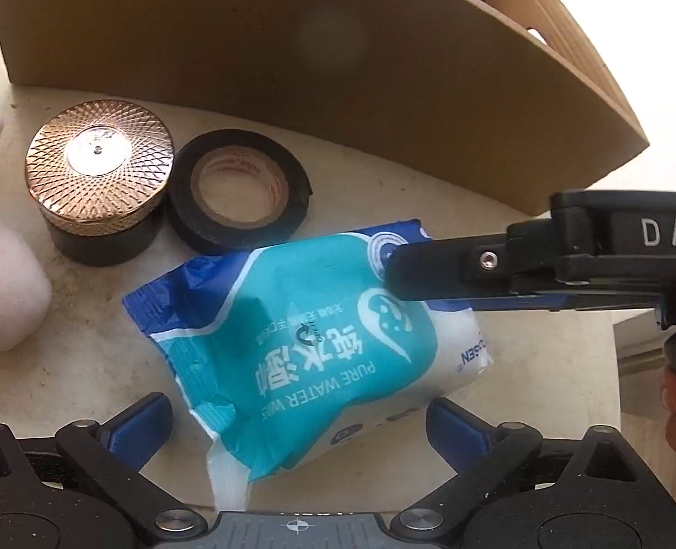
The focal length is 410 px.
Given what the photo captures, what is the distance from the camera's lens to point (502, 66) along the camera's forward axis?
165 mm

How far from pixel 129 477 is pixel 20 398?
9.8cm

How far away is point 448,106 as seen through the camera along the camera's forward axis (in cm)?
19.3

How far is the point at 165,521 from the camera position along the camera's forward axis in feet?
0.183

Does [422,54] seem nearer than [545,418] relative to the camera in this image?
Yes

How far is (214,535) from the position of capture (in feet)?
0.175

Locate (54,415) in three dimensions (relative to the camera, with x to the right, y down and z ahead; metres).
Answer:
(-0.108, 0.052, 0.124)

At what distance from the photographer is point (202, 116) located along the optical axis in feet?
0.643

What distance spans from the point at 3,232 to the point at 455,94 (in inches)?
7.96

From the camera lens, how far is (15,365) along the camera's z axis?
12.4cm

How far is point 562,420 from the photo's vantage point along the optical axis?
236 millimetres

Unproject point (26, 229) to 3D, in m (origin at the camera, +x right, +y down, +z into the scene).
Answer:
(-0.136, -0.023, 0.144)

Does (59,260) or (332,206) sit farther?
(332,206)

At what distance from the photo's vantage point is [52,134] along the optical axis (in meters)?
0.120

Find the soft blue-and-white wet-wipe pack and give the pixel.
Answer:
[315, 349]

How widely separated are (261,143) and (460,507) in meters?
0.171

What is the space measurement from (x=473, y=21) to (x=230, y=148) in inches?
4.83

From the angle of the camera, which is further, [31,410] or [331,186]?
[331,186]
